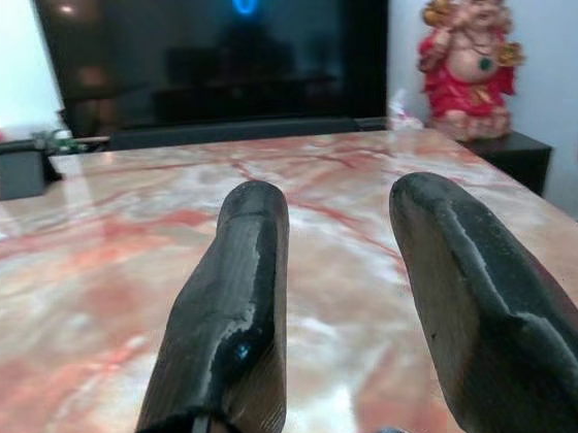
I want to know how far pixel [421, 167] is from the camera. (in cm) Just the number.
58.8
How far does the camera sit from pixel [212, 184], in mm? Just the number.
597
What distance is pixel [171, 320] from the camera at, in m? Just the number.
0.065
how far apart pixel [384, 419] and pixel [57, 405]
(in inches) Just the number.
7.5
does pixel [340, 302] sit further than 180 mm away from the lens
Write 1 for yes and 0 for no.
1
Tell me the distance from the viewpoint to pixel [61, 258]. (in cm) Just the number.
41.8
